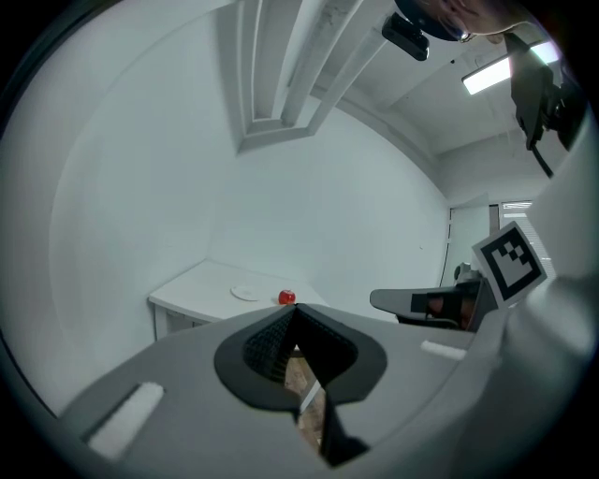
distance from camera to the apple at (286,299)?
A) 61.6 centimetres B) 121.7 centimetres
A)
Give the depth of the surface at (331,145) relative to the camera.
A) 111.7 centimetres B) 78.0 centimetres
A)
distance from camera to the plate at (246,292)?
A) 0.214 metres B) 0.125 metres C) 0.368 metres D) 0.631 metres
D)
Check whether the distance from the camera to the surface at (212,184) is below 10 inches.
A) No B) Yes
A)
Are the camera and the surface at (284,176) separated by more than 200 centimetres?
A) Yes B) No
B)
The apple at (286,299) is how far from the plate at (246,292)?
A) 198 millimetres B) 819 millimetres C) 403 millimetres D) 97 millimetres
A)
